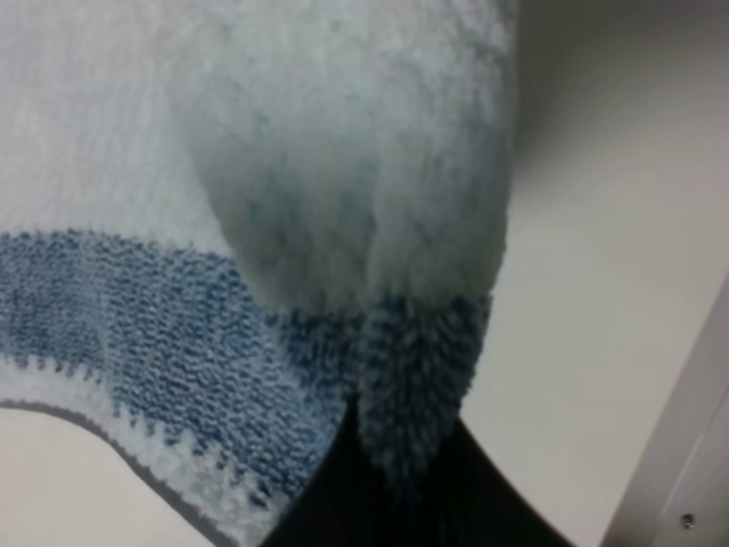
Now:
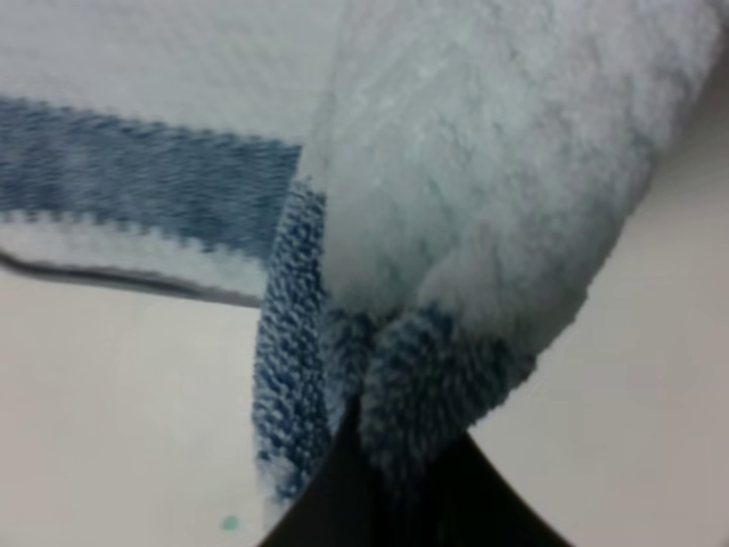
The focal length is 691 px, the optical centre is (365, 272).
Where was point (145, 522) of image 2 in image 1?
out of view
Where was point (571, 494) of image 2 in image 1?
[503, 450]
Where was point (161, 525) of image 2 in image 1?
out of view
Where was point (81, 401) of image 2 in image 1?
out of view
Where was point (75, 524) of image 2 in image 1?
out of view
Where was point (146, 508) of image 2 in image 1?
out of view
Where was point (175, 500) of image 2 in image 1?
out of view
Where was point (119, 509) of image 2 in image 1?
out of view
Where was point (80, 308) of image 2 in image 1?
out of view
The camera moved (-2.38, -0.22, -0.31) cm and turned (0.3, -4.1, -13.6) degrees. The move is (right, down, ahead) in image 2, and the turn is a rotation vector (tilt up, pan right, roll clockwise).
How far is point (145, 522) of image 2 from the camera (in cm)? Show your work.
Same point in image 1: out of view, so can't triangulate
Depth by eye ≈ 30.5 cm
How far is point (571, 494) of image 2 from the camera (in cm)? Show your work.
Same point in image 1: (503, 450)
Lens distortion: small
Corrected for the turn = (503, 450) rotated by (-0.3, 4.1, 13.6) degrees = (508, 490)
Shift in x = 508 - 571 = -63 px
Pixels from centre = 508 - 365 = 143 px
Depth = (focal length · move right - pixels from centre · move ahead) / shift = (691 · (-2.38) - 143 · (-0.31)) / (-63) = (-1644.58 - (-44.33)) / (-63) = -1600.25 / (-63) = 25.4 cm
